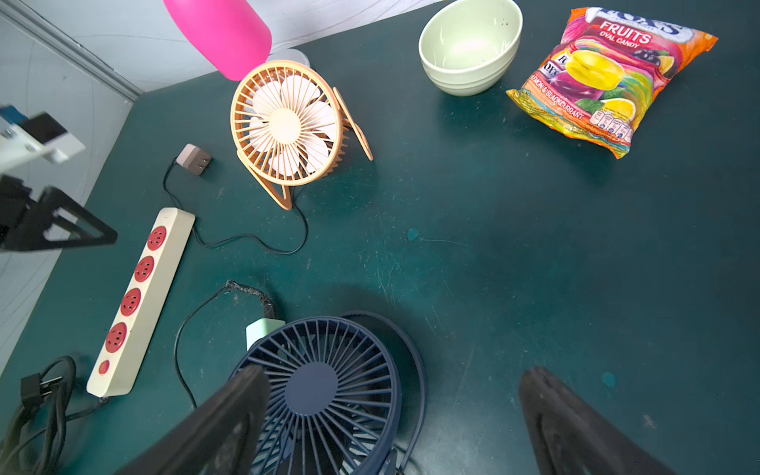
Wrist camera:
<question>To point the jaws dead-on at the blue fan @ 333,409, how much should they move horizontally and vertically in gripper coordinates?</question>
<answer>0.039 m to the left, then 0.099 m down</answer>
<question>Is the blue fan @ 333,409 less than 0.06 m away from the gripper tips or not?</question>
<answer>No</answer>
